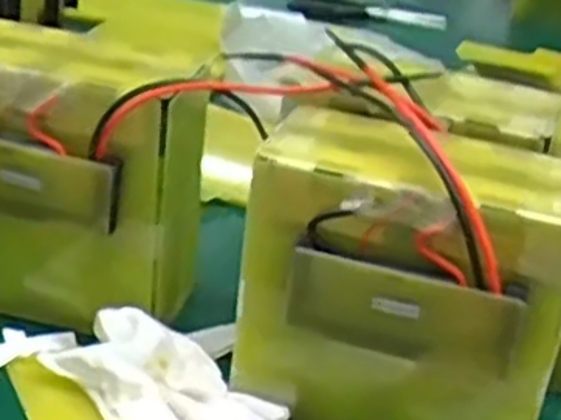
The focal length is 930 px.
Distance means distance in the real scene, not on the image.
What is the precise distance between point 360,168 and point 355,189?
0.014 m

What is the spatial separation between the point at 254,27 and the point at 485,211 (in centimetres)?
50.7

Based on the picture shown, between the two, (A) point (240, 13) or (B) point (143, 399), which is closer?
(B) point (143, 399)

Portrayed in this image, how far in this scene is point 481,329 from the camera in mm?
369

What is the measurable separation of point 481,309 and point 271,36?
20.05 inches

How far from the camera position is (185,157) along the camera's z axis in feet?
1.642

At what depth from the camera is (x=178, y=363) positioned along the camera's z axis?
44.4cm

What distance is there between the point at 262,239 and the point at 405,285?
68 mm

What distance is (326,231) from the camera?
390mm

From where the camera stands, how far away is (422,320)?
377mm

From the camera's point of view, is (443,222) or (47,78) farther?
(47,78)

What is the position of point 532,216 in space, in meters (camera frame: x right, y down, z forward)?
(0.097, 0.002, 0.357)

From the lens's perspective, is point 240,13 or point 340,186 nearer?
point 340,186

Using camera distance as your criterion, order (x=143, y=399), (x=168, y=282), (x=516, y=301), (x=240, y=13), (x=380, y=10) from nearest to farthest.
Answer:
(x=516, y=301) < (x=143, y=399) < (x=168, y=282) < (x=240, y=13) < (x=380, y=10)

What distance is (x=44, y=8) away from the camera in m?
0.820

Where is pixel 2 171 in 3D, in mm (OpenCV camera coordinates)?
(-135, -19, 452)

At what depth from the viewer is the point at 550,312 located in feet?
1.239

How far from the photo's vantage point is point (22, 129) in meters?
0.451

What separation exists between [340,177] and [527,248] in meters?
0.080

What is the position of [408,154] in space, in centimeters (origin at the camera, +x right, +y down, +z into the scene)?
(5.4, -2.4, 39.0)

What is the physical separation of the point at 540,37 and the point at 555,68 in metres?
0.266

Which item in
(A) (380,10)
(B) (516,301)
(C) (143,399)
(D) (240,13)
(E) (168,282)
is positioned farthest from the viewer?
(A) (380,10)

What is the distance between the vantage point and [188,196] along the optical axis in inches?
19.98
